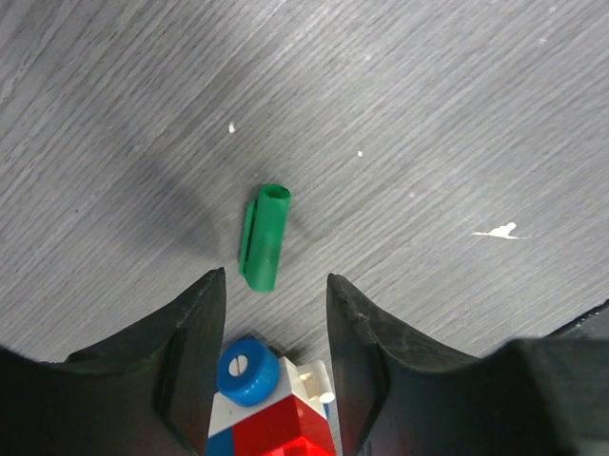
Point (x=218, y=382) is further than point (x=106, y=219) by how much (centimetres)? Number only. 4.0
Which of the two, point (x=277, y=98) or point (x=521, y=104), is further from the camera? point (x=521, y=104)
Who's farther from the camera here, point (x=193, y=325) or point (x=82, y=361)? point (x=193, y=325)
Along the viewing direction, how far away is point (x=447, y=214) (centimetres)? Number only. 17.1
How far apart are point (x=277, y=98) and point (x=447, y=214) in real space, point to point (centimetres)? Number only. 8.7
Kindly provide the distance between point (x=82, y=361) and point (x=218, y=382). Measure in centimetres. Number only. 12.0
